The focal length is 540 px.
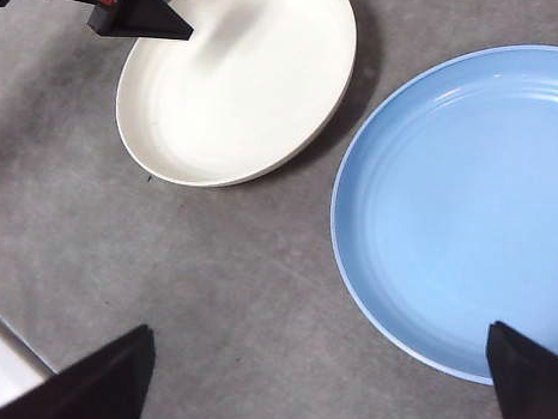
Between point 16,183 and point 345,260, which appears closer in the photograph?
point 345,260

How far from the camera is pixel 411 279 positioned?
0.32 metres

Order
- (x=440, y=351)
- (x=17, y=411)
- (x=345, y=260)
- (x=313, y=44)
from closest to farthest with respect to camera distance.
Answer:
(x=17, y=411)
(x=440, y=351)
(x=345, y=260)
(x=313, y=44)

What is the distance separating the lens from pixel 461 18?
375mm

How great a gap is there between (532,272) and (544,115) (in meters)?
0.10

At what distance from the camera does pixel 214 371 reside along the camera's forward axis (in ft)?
1.14

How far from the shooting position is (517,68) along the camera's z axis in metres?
0.33

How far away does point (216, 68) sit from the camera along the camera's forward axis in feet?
1.47

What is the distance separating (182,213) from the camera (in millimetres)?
411

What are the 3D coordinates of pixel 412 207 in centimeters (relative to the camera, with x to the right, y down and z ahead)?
(8.3, -0.1, 33.2)

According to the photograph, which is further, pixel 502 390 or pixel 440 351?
pixel 440 351

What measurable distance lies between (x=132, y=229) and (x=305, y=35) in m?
0.20

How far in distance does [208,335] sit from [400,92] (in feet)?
0.66

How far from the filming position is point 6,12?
0.61m

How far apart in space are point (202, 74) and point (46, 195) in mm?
169

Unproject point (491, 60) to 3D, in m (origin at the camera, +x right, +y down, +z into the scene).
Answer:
(0.132, -0.093, 0.329)

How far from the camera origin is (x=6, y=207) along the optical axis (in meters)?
0.49

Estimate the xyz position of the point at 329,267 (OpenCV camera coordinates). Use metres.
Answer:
(0.033, 0.037, 0.345)

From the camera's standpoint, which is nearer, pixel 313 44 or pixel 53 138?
pixel 313 44

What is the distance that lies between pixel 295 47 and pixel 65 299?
0.854ft

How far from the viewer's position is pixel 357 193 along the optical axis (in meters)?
0.34

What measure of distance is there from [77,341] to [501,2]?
1.261ft

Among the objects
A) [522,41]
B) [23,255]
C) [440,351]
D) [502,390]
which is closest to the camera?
[502,390]
